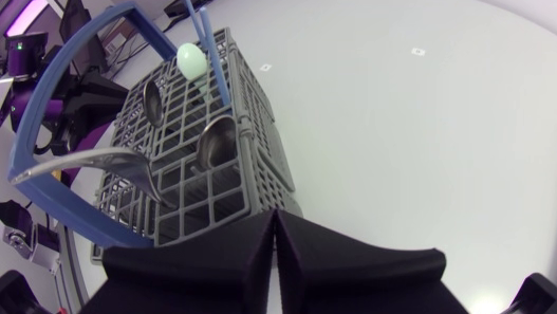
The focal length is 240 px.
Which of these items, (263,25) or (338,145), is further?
(263,25)

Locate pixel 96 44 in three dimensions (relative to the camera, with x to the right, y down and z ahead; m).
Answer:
(-0.649, -0.395, 0.604)

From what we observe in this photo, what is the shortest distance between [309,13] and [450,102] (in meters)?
0.334

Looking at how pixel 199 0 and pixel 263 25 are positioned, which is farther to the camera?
pixel 199 0

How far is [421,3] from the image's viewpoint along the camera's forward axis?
32.2 cm

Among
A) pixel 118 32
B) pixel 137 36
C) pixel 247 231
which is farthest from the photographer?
pixel 118 32

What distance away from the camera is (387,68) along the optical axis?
27.3 cm

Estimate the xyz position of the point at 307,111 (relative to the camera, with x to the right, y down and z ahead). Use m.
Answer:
(0.034, -0.054, 0.284)

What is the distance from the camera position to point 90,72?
0.793 ft

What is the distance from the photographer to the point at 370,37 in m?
0.316

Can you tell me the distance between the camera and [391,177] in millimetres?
205

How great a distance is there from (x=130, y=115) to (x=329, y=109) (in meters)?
0.216

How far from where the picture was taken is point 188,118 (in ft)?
0.559

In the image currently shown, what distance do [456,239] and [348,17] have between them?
1.259 ft

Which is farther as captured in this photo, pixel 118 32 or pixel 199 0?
pixel 118 32

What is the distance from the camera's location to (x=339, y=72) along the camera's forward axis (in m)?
0.299

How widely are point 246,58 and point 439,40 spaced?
0.325m

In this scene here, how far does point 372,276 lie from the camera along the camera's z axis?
4.0 cm

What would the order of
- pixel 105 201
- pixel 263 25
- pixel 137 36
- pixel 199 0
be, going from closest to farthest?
pixel 105 201 < pixel 263 25 < pixel 199 0 < pixel 137 36

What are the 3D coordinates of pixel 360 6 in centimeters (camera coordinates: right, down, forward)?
(15.7, -28.4, 37.3)

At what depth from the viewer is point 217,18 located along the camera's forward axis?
1.988 feet

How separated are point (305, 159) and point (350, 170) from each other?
0.049 m

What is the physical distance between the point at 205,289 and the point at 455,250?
20.0 cm
